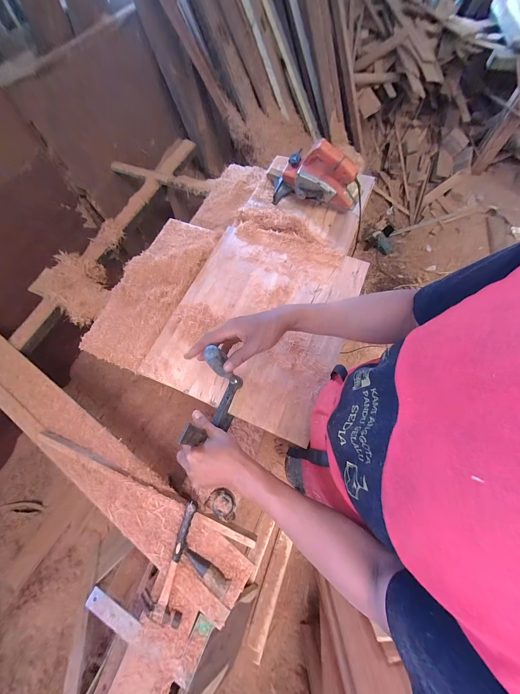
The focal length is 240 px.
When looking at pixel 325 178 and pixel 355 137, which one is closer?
pixel 325 178

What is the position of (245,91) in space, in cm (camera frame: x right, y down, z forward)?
(-8.4, -150.2, 139.1)

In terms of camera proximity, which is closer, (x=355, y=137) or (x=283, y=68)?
(x=283, y=68)

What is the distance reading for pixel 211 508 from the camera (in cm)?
62.9

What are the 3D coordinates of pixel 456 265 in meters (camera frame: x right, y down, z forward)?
(1.696, -0.708, 2.048)

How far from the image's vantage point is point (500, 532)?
13.6 centimetres

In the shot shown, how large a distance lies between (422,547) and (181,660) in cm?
74.6

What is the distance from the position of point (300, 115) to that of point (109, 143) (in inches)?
49.87

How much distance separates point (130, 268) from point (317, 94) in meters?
1.79

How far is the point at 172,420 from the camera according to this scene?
1.22 metres

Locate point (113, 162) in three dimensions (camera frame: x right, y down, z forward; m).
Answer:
(-0.770, -0.967, 1.243)

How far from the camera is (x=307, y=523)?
0.33m

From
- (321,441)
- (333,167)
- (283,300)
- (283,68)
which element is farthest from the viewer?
(283,68)

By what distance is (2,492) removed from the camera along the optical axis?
1.25 metres

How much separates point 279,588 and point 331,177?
168.3 centimetres

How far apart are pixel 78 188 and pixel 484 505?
1.69m

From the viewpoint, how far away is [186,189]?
1152 mm

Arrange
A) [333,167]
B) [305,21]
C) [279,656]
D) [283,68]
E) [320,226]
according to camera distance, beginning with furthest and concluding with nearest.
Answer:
[283,68] > [305,21] > [279,656] > [320,226] > [333,167]

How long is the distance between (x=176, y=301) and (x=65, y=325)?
623mm

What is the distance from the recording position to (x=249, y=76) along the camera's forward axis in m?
1.37

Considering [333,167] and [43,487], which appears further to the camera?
[43,487]

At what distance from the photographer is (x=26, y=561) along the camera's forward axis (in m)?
1.05

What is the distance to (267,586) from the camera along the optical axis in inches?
43.44
